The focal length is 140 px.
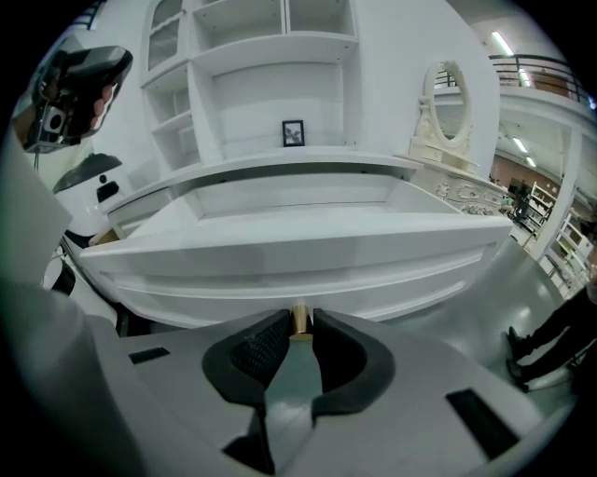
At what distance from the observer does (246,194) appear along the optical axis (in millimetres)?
349

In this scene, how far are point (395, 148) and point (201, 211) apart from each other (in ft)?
3.783

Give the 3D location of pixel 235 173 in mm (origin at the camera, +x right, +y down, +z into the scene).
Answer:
(-176, -177, 345)

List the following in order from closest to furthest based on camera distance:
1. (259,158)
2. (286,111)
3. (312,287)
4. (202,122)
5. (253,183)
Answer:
1. (312,287)
2. (259,158)
3. (253,183)
4. (202,122)
5. (286,111)

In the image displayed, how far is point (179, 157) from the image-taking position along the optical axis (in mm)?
645

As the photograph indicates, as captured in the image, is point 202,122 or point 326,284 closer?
point 326,284

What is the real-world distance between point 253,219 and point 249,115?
743 millimetres

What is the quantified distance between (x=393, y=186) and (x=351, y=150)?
36.8 centimetres

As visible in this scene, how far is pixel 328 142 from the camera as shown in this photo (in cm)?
73.6

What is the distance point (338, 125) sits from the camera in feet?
2.254

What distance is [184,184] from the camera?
0.299 meters

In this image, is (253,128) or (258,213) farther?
(253,128)

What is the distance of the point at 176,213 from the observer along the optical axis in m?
0.269

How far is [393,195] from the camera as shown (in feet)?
1.138

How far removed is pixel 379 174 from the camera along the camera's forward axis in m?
0.360

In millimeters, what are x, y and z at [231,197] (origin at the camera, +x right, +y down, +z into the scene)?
(-184, -111, 351)

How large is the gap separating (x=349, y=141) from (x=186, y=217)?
0.803 metres

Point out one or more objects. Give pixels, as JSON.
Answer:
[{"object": "mirror", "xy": [444, 97]}, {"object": "white drawer", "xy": [299, 252]}]
